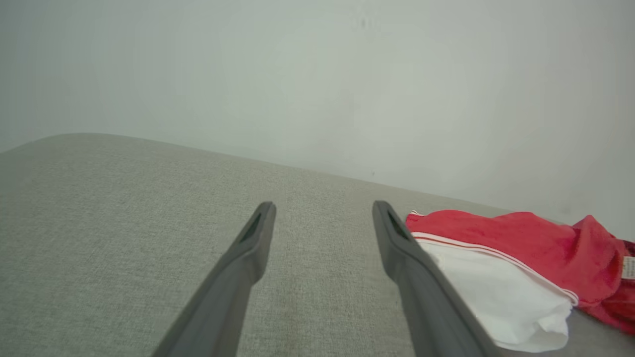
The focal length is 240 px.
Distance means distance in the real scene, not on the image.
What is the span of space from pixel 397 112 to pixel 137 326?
61.8 cm

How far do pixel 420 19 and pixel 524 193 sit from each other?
0.635 metres

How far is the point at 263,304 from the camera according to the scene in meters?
0.174

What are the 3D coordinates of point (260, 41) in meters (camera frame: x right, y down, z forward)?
(-0.121, -0.313, 0.506)

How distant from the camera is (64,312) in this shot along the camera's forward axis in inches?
5.53

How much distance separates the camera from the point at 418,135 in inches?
25.03

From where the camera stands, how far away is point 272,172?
35.6 cm

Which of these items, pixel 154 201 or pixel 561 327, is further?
pixel 154 201

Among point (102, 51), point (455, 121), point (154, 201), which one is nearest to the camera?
point (154, 201)

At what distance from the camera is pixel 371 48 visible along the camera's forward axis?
0.528 metres

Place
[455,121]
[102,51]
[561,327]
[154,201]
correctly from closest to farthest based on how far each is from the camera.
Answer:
1. [561,327]
2. [154,201]
3. [102,51]
4. [455,121]

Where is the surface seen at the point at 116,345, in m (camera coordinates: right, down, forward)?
(-0.117, 0.092, 0.134)

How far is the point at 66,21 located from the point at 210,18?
0.981 feet

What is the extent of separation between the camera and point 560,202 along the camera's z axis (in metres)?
0.792

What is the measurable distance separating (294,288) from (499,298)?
167 millimetres

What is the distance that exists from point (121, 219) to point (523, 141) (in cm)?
89.6

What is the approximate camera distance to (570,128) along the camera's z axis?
0.654 m

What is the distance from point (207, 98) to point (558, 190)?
3.582 feet

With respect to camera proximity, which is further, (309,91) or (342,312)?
(309,91)

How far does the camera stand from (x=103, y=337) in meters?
0.136

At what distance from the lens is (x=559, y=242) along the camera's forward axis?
0.797ft

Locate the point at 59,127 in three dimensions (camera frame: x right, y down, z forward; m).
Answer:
(-0.643, -0.155, 0.568)
